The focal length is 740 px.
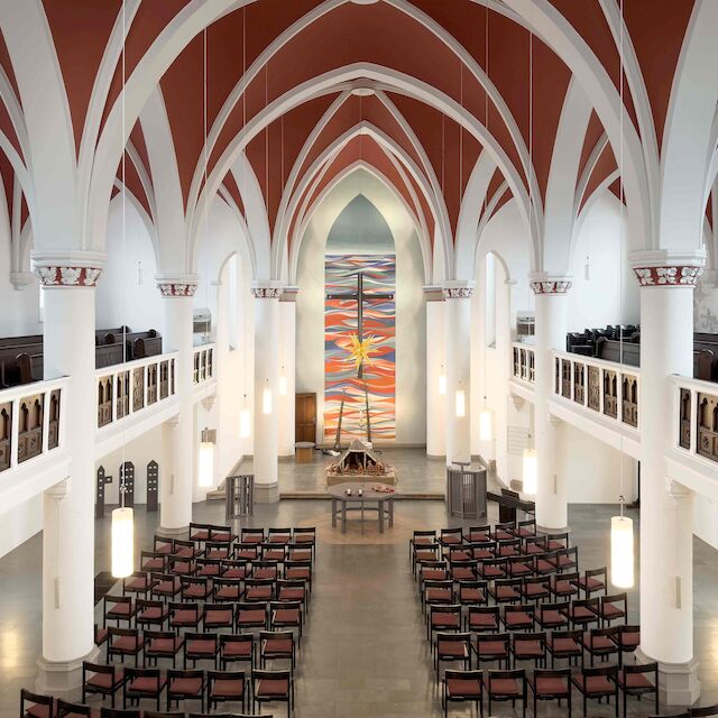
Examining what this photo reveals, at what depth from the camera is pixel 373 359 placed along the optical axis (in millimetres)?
29719

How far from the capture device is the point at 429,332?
2756 cm

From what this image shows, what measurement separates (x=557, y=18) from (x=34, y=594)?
43.4ft

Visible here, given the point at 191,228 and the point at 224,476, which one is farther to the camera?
the point at 224,476

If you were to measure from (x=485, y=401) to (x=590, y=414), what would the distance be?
27.4 feet

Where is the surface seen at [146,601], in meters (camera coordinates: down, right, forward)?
(3.68, -3.22, 11.29)

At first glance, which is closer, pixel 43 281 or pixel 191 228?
pixel 43 281

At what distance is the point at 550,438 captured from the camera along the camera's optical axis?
16188 mm

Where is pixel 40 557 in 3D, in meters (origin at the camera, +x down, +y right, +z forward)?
(4.35, -6.99, 16.36)

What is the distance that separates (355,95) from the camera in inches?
792

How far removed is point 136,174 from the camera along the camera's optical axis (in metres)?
17.8

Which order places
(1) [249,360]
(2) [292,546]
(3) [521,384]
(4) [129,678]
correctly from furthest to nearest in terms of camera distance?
(1) [249,360], (3) [521,384], (2) [292,546], (4) [129,678]

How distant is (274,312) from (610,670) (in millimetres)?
14298

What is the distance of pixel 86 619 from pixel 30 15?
7757 mm

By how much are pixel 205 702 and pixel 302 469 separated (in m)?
15.2

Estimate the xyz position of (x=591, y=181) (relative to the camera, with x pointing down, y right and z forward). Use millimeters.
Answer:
(-4348, 5692, 18203)

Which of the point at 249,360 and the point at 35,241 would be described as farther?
the point at 249,360

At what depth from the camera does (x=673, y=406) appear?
9.83 meters

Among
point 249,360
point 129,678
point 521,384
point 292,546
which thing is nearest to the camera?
point 129,678

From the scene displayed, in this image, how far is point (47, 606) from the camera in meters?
10.0

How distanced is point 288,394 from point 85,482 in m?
16.9

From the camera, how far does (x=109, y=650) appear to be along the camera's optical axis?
33.6 feet

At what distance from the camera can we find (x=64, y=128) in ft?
31.0
